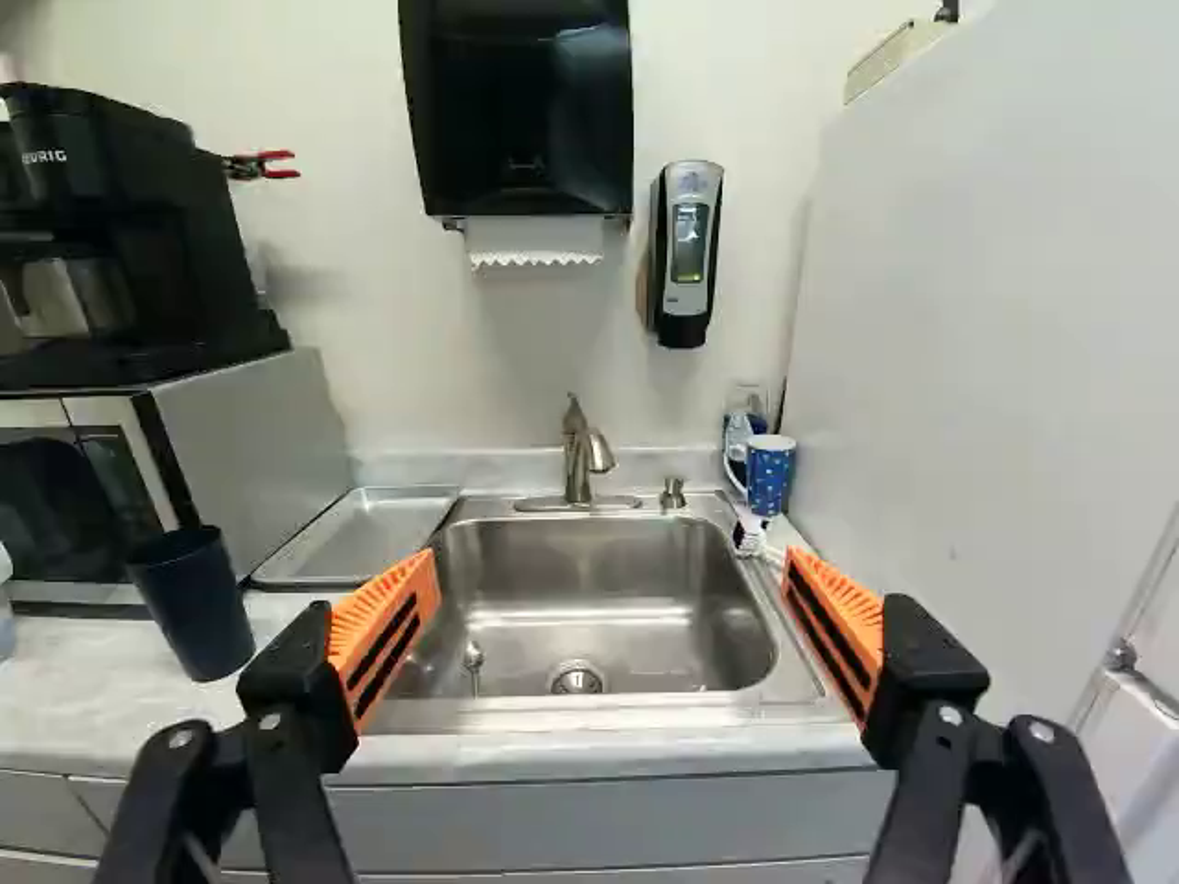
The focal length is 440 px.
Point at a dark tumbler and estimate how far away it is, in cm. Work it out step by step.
Position in the image: (194, 599)
Endpoints: (166, 532), (222, 676)
Size in the image = sqrt((222 - 166)^2 + (676 - 532)^2) = 155 px
Physical size: about 18.2 cm
Depth = focal length * physical size / size in the image = 440 * 18.2 / 155 = 51.7 cm
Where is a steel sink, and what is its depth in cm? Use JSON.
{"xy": [592, 606], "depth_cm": 88.6}
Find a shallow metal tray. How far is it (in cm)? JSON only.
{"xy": [360, 540], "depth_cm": 78.3}
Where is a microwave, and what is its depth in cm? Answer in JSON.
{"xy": [277, 453], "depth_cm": 71.0}
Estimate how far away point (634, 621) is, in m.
0.869
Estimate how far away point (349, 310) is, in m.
0.858
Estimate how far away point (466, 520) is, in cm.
85.9
